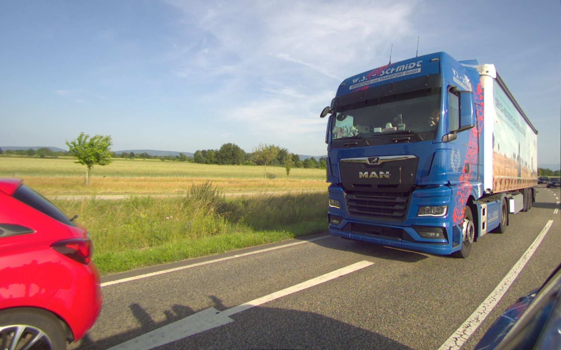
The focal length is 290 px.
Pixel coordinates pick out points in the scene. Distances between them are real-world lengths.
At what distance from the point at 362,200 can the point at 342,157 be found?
94 centimetres

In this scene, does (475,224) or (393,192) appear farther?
(475,224)

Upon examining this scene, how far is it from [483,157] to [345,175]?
309cm

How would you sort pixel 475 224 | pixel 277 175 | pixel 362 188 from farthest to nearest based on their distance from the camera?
pixel 277 175 → pixel 475 224 → pixel 362 188

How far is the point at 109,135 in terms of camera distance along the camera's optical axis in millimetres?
23947

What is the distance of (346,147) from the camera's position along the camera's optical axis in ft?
19.3

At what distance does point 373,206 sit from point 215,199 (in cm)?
771

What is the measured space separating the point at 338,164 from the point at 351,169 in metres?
0.40

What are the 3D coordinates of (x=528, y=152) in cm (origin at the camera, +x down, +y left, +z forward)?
(-73, -992, 1142)

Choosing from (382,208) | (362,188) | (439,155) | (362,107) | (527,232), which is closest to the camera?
(439,155)

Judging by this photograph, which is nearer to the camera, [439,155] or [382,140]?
[439,155]

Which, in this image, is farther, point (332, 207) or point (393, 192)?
point (332, 207)

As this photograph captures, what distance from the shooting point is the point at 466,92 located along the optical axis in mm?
4810

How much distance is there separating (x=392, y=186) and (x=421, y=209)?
2.04 feet

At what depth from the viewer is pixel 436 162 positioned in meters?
4.67

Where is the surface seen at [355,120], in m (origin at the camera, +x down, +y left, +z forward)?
(-1.22, -1.93, 7.10)

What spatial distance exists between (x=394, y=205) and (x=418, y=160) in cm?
85

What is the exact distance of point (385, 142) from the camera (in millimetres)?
5333

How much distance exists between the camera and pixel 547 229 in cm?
826

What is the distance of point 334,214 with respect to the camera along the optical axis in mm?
6246

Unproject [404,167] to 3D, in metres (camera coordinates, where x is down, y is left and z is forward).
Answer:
(-0.07, -2.21, 5.01)

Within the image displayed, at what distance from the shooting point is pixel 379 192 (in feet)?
18.1

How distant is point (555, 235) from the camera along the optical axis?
741cm
